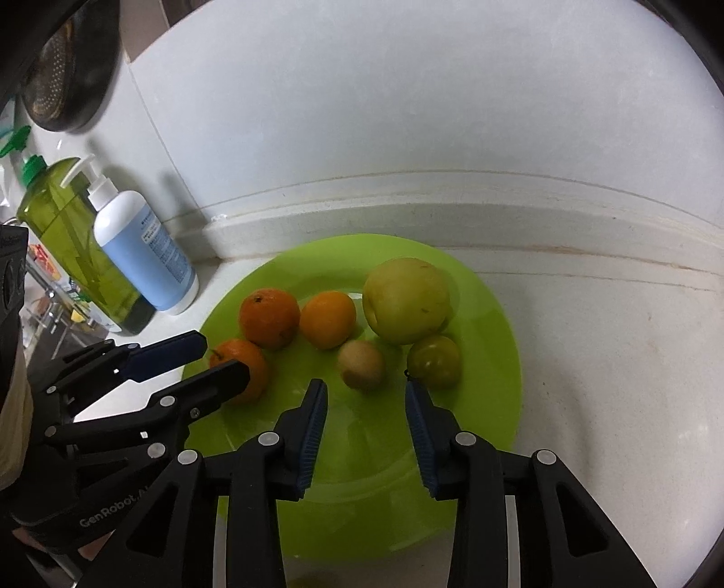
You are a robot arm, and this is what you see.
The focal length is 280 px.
> If this photo were printed on thin paper and viewed from the front, which side would the plate @ (489, 362) be on, right or left?
right
> Hit the plate @ (489, 362) from its left side, as seen in the image: would it move toward the picture's middle?
no
